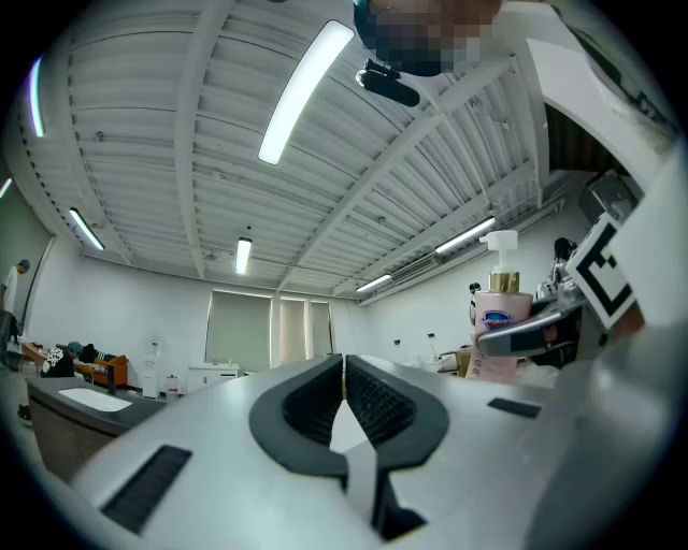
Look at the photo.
Estimate the camera's range to the spot at pixel (447, 225). Measure in m. Round it. Number only.
2.6
Please determine how far apart the spot at pixel (470, 169) and the spot at pixel (430, 210) are. Measure in m. Round it. Number only.
0.9
What distance is the spot at pixel (219, 358) from the camera at? Measure in m. Round it. Number only.
3.0
Give an estimate of the distance between the spot at pixel (484, 191) and the spot at pixel (248, 193). Measure in m. Round it. Number only.
3.3
how far away is the spot at pixel (470, 169) from the camera in this shot
Measure in m. Round it. Number only.
1.7
closer to camera: the spot at pixel (248, 193) or the spot at pixel (275, 336)?
spot at pixel (248, 193)
Check which of the spot at pixel (430, 210) and the spot at pixel (484, 191) is farther from the camera.
spot at pixel (430, 210)
